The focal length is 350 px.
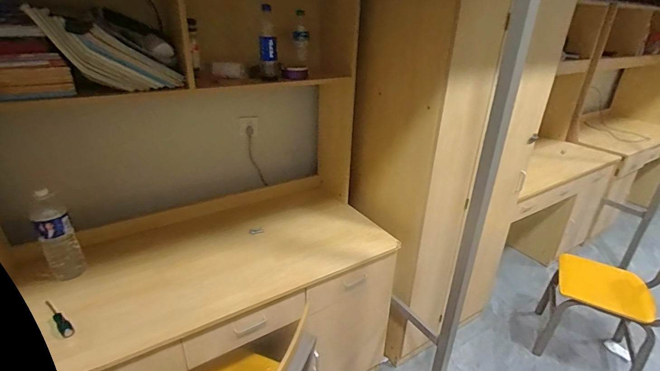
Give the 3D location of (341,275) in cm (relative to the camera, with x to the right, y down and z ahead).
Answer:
(4.1, 30.4, 119.7)

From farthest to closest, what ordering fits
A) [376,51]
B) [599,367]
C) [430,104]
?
[599,367], [376,51], [430,104]

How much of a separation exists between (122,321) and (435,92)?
44.91 inches

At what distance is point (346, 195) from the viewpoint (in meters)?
1.53

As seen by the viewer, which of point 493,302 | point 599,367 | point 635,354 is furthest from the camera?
point 493,302

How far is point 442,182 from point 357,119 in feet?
1.38

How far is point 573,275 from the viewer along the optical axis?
166.0 cm

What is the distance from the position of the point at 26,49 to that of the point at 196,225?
72.9 cm

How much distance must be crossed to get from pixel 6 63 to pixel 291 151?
3.189 feet

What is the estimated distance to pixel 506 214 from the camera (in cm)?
162.5

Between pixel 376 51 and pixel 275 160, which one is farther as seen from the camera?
pixel 275 160

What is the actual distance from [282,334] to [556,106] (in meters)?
2.13

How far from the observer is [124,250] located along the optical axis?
1.22 m

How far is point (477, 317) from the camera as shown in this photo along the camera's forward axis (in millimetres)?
1869

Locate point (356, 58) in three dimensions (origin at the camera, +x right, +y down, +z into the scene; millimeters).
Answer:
(102, -499, 1387)

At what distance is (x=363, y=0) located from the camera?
1292 millimetres

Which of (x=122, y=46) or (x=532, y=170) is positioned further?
(x=532, y=170)

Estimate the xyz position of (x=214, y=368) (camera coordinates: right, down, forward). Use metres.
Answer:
(-0.368, 0.584, 1.130)

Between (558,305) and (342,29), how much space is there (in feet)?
5.11

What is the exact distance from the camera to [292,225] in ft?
4.55

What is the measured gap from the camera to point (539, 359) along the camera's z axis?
1654 millimetres

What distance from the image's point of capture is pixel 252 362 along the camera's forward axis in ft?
3.79

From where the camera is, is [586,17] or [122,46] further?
[586,17]
